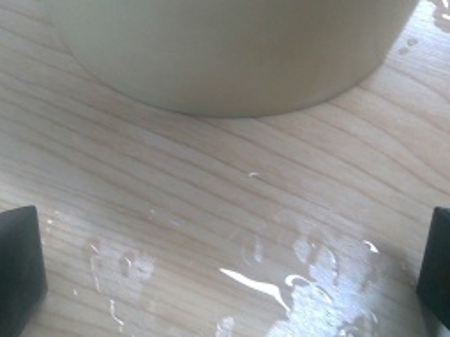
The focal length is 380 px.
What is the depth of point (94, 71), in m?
0.132
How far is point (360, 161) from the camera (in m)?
0.121
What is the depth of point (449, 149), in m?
0.123
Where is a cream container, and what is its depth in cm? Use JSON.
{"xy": [230, 46], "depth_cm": 10.0}
